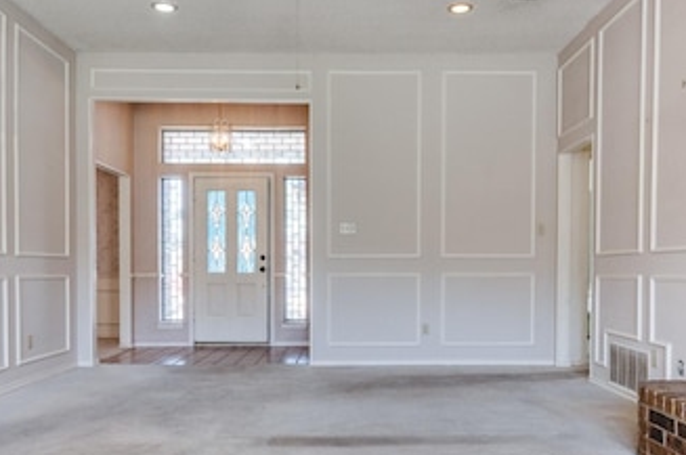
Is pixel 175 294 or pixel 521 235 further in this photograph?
pixel 175 294

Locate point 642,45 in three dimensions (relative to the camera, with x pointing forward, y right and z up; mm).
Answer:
(3979, 1878, 1128)

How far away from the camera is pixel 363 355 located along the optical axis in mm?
5624

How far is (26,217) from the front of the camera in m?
4.83

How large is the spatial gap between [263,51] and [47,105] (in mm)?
1833

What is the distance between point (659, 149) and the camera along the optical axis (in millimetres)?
3708

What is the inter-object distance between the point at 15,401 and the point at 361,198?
313 centimetres

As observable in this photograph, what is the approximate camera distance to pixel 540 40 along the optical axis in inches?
211

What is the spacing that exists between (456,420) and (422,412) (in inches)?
10.7

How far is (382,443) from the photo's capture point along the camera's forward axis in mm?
2977

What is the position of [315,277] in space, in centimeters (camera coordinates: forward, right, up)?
(569, -24, -47)

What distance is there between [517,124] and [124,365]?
13.4 ft

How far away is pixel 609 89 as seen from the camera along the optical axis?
14.8ft

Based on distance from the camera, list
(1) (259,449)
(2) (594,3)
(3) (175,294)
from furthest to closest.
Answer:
(3) (175,294) → (2) (594,3) → (1) (259,449)

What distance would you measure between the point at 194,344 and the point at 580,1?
5.23m

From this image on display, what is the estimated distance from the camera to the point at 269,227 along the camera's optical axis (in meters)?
7.32

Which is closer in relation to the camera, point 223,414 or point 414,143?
point 223,414

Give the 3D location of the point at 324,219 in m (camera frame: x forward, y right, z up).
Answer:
(5.68, -0.16, 0.06)

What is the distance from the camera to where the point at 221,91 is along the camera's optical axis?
5.77 meters

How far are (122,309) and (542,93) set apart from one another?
199 inches

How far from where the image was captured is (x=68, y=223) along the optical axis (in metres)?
5.58

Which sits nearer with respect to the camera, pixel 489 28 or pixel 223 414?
pixel 223 414

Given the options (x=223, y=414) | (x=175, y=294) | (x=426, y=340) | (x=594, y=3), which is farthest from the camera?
(x=175, y=294)
